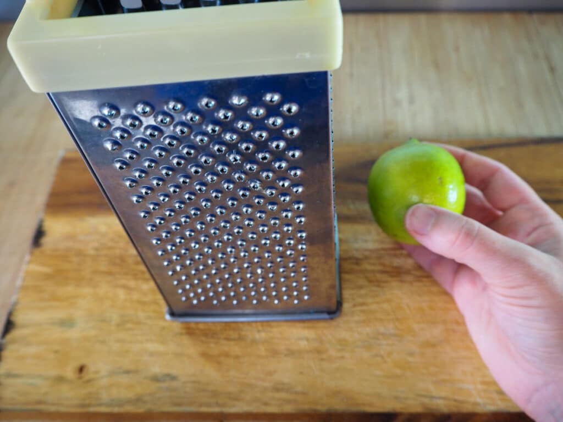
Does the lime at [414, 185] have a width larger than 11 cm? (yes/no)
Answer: no
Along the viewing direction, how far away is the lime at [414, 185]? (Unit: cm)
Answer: 35.5 cm
